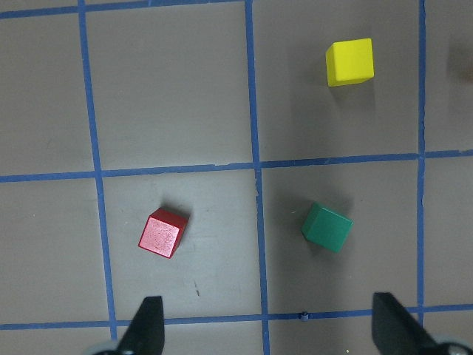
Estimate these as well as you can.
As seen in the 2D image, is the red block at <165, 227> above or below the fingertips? Above.
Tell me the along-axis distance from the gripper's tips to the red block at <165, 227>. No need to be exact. About 308 mm.
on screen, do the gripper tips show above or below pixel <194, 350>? Above.
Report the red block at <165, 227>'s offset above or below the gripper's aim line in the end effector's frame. Down 44 mm.
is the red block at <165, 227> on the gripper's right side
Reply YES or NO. NO.
